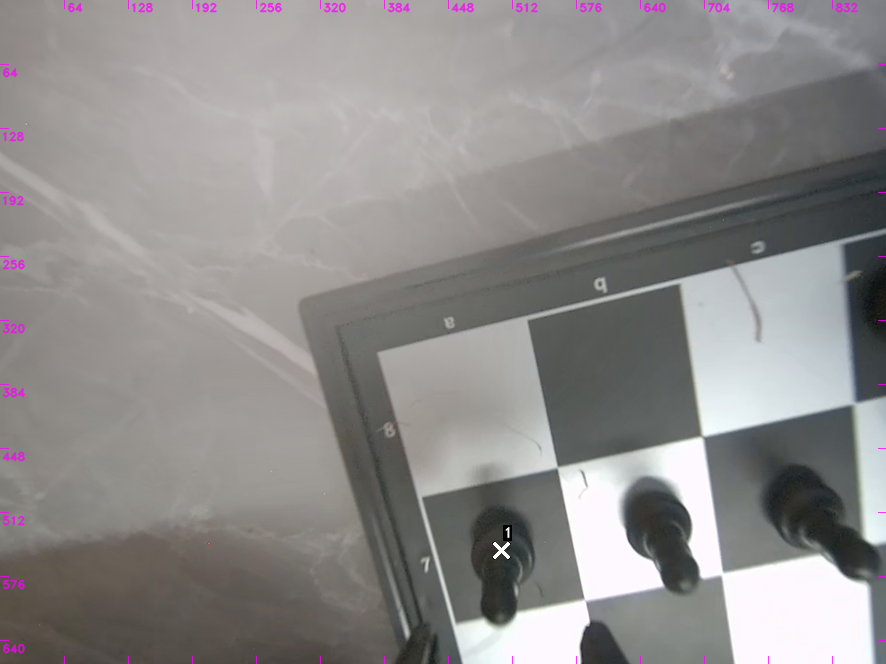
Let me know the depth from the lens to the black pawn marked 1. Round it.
The depth is 0.12 m.
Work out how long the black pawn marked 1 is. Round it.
Best guess, 0.03 m.
